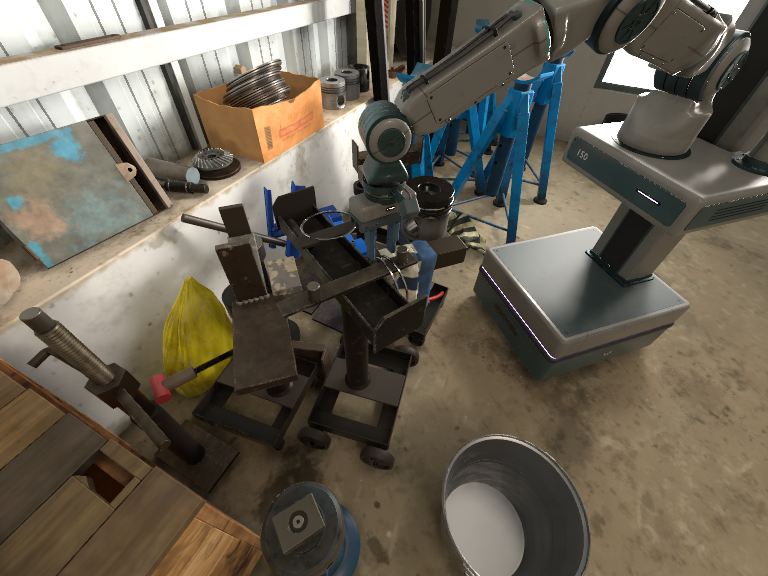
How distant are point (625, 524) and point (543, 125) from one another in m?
2.45

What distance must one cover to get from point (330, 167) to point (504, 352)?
1.03 meters

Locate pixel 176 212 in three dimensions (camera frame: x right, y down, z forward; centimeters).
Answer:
(-55.7, -20.3, 90.7)

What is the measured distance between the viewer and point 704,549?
83.1 cm

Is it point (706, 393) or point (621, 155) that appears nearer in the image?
point (621, 155)

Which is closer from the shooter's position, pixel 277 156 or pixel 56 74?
pixel 56 74

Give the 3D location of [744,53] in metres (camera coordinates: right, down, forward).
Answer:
(0.656, -0.427, 0.615)

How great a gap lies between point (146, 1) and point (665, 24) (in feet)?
3.78

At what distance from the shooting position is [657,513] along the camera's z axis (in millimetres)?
880

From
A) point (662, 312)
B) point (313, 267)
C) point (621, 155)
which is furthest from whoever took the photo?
point (662, 312)

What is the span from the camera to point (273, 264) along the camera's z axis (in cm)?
72.3

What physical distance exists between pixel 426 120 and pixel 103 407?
41.36 inches

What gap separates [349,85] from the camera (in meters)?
1.48

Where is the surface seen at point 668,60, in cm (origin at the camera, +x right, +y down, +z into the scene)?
(47.8, -38.3, 56.8)

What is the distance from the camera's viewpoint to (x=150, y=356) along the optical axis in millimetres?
963

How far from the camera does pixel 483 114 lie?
1869 mm

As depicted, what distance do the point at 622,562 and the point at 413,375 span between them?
0.68m

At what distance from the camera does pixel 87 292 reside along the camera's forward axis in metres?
0.75

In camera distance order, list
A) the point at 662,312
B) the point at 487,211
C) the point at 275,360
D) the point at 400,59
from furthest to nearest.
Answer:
the point at 400,59 > the point at 487,211 > the point at 662,312 > the point at 275,360

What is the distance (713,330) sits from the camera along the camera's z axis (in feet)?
4.27

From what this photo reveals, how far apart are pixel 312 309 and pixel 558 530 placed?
0.96m

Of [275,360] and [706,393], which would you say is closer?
[275,360]

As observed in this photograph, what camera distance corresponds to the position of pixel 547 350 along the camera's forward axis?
3.288 feet
